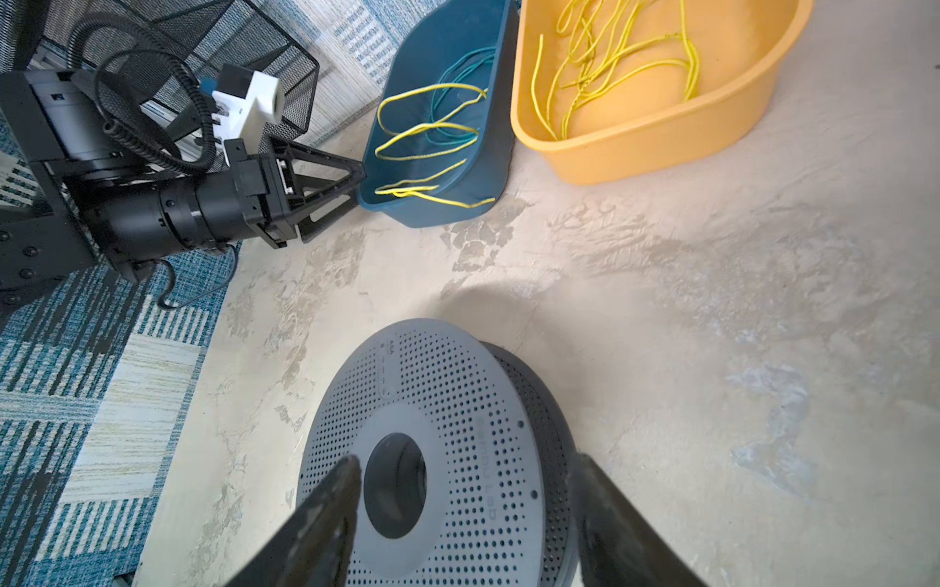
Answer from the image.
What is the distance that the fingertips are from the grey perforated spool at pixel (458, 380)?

Around 109mm.

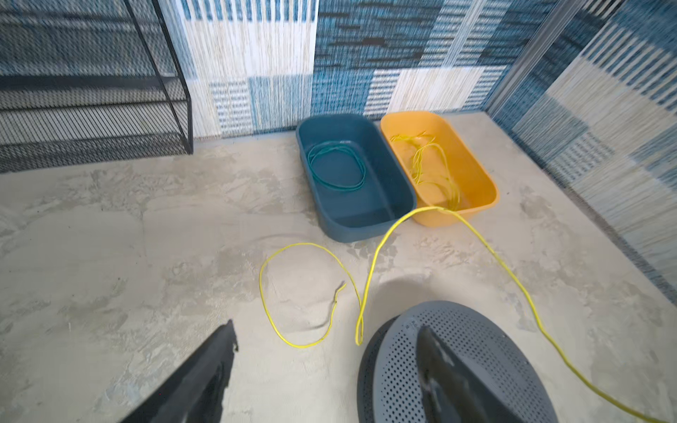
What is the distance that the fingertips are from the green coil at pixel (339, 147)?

Around 446mm.

